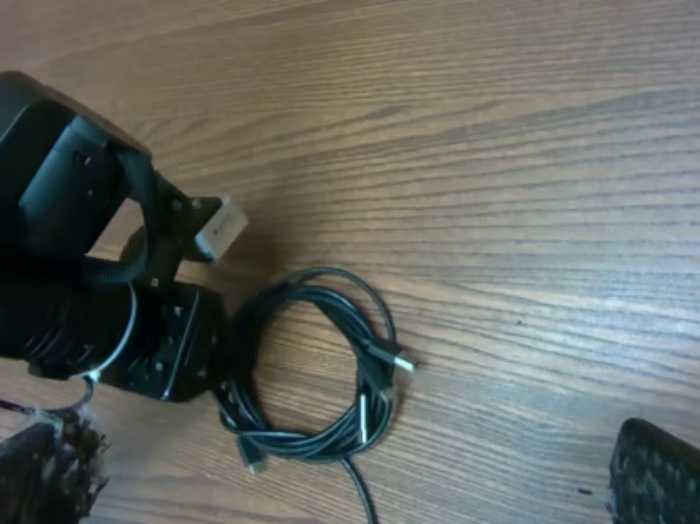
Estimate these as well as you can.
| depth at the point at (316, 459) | 35.9 centimetres |
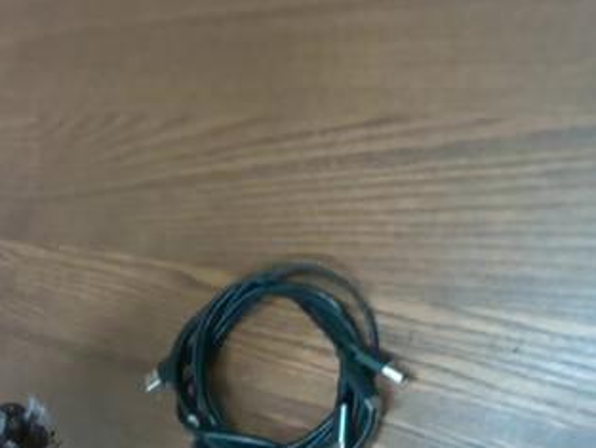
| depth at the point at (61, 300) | 52.0 centimetres |
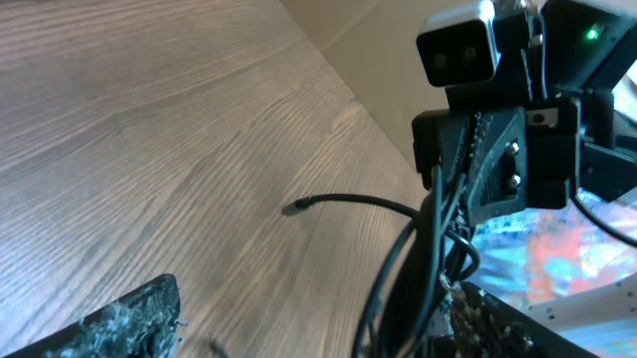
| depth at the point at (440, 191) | 15.8 centimetres |
